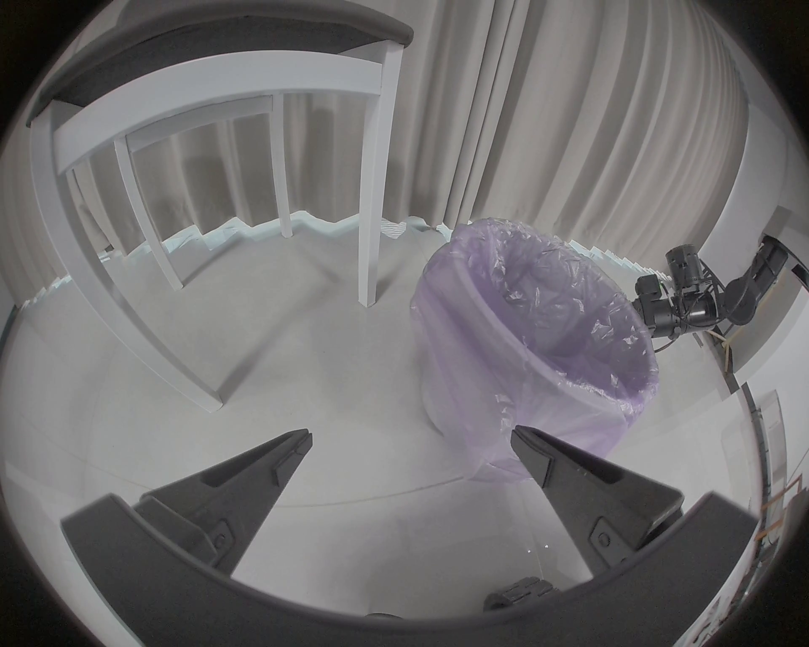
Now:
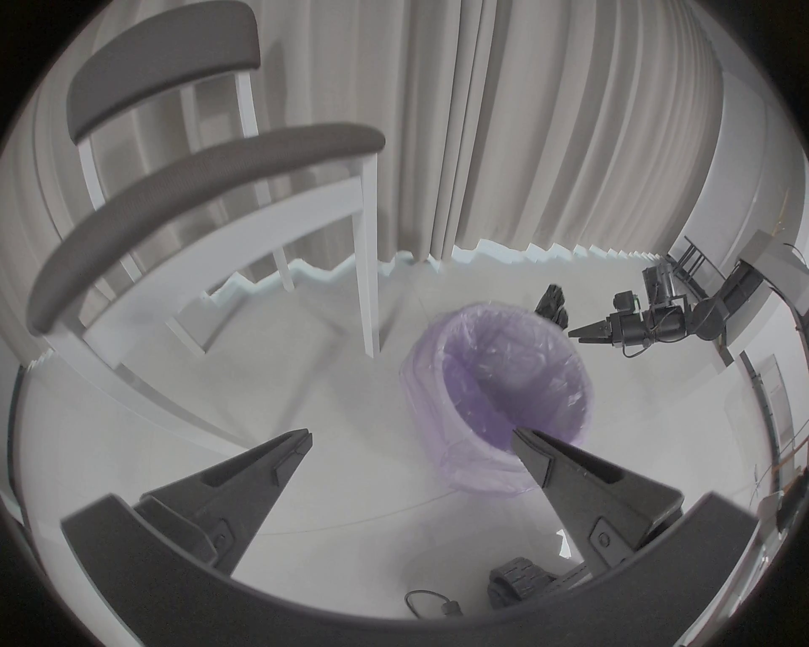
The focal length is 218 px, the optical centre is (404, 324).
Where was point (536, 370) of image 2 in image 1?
[571, 323]
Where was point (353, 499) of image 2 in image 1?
[311, 474]
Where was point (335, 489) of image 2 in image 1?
hidden
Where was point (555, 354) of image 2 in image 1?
[596, 298]
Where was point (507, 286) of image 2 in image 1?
hidden
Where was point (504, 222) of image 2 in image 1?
[526, 205]
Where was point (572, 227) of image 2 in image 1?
[592, 225]
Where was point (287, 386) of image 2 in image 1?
[260, 325]
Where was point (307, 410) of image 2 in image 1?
[278, 353]
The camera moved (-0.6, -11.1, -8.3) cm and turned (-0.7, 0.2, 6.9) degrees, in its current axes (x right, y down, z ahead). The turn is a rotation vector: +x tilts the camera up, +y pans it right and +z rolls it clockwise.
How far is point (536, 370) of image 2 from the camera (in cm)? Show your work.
In image 1: (571, 323)
Lens distortion: too large to triangulate
Estimated depth ~ 33.6 cm
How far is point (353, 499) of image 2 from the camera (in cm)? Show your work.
In image 1: (311, 474)
Lens distortion: too large to triangulate
Estimated depth ~ 32.3 cm
